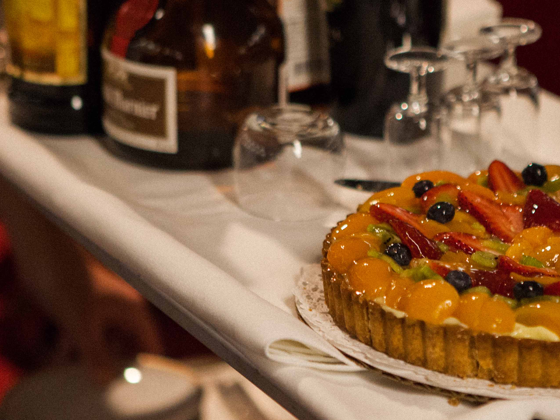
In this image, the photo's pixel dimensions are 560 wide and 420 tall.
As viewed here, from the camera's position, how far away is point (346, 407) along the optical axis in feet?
2.02

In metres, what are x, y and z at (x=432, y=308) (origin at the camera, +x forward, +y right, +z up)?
(0.63, 0.08, -0.05)

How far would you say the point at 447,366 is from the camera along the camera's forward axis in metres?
0.64

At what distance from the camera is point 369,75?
101 cm

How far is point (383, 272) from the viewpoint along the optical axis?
67cm

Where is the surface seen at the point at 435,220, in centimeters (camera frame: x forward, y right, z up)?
(74, 9, -1)

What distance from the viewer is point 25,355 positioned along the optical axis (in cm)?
227

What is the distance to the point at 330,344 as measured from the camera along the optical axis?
68 cm

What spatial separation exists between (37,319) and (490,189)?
1.57 meters

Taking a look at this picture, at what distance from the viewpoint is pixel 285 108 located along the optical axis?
3.05ft

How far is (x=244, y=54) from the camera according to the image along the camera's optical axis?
3.11 ft

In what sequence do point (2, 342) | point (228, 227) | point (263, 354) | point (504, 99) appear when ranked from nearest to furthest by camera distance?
point (263, 354)
point (228, 227)
point (504, 99)
point (2, 342)

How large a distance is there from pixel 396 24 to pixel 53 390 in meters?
0.73

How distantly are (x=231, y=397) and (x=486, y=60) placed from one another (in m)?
0.53

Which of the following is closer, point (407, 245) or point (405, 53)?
point (407, 245)

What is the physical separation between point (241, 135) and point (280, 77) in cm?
9

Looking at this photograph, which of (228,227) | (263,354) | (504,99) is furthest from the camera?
(504,99)

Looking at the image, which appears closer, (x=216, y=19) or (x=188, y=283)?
(x=188, y=283)

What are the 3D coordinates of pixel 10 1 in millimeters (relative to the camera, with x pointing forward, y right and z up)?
(1015, -216, 168)

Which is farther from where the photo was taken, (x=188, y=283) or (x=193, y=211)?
(x=193, y=211)

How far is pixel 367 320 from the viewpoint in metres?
0.66

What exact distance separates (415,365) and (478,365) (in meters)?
0.04

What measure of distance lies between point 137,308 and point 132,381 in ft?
0.39
